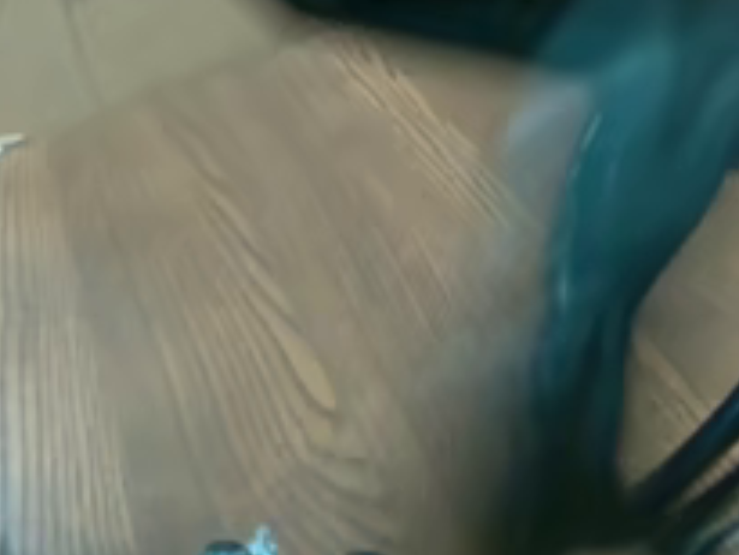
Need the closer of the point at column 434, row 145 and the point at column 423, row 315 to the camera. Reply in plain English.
The point at column 423, row 315.

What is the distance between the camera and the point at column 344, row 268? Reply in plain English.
It's roughly 29.0 inches from the lens.

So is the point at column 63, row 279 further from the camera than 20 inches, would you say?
Yep.

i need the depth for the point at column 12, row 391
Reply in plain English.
The depth is 28.0 inches.

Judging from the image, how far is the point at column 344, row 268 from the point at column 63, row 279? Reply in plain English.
That's roughly 8.0 inches.

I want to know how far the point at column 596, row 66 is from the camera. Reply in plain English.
It's 6.5 inches away.

